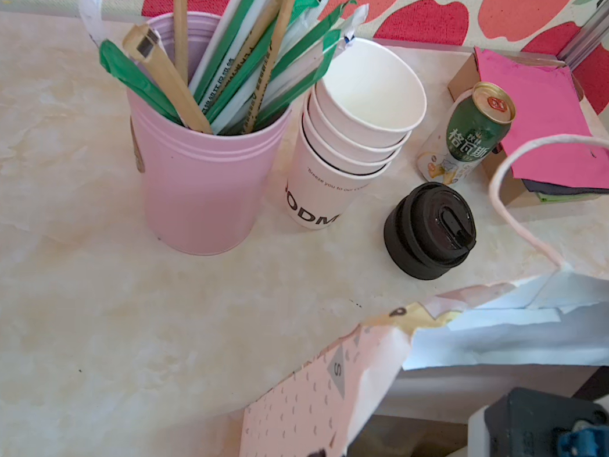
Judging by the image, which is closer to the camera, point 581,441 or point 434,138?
point 581,441

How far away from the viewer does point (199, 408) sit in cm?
31.2

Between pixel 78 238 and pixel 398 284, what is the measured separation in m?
0.31

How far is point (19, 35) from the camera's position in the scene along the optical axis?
16.59 inches

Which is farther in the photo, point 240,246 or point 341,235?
point 341,235

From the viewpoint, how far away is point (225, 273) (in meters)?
0.37

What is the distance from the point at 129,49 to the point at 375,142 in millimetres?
171

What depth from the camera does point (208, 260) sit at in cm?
37.0

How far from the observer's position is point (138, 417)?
0.980ft

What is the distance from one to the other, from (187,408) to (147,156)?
18.3cm

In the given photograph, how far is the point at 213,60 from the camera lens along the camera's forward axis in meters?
0.28

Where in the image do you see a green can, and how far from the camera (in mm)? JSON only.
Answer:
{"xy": [470, 134], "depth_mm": 421}

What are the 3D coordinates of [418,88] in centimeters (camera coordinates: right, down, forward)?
(9.2, -10.4, 31.2)

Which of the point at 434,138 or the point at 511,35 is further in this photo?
the point at 511,35

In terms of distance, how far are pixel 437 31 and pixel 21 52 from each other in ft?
1.91

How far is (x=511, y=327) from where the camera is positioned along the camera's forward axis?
0.499 feet

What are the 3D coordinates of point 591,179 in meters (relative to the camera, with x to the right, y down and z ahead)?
(0.375, -0.059, 0.494)

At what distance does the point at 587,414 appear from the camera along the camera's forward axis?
4.74 inches
